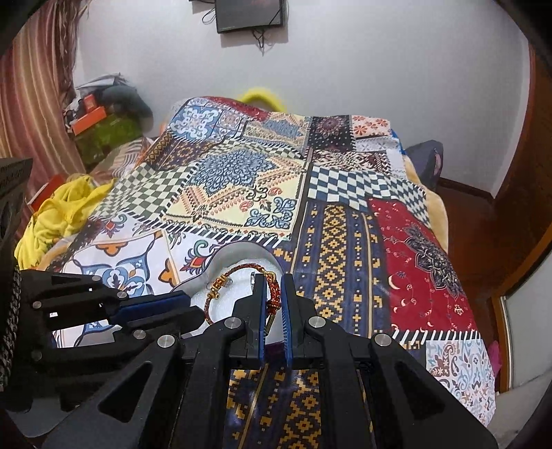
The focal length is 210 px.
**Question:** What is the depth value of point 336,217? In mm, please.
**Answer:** 234 millimeters from the camera.

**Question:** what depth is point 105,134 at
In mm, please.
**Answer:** That's 1078 millimeters.

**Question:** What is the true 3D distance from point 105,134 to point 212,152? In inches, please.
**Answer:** Estimated: 52.1 inches.

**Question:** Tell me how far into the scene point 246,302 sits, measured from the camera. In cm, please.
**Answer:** It's 9.4 centimeters away.

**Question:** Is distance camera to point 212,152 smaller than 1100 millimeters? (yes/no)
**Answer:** yes

